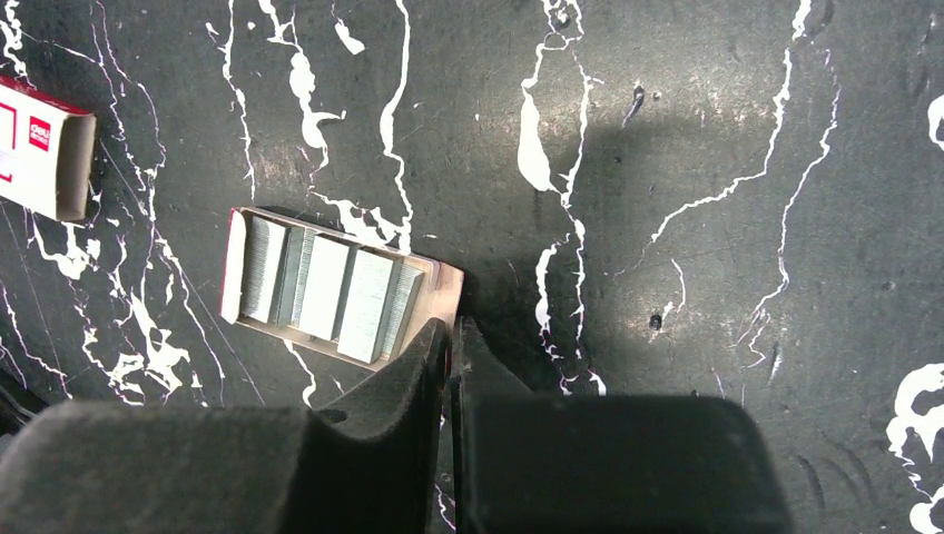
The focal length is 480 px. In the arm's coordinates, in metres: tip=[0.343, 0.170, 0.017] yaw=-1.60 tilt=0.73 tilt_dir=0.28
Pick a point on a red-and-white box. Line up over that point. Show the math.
Red-and-white box: at (47, 128)
Where the gripper would land: (452, 324)
Gap right in the image: about -0.140 m
Gap up in the image: about 0.064 m
Image right, in the arm's axes = (cos(yaw), sin(yaw)) = (cos(-1.60), sin(-1.60)) = (-0.029, -1.000)
Image up, in the arm's axes = (-sin(yaw), cos(yaw)) = (1.000, -0.029)
Move = gap right * image right + gap up * image up = -0.140 * (-0.029, -1.000) + 0.064 * (1.000, -0.029) = (0.068, 0.138) m
New position = tip + move = (0.343, 0.170) + (0.068, 0.138) = (0.411, 0.308) m
Distance to move = sqrt(0.068^2 + 0.138^2) = 0.154 m
Lined up before the move (within 0.02 m)? 0.154 >= 0.02, so no
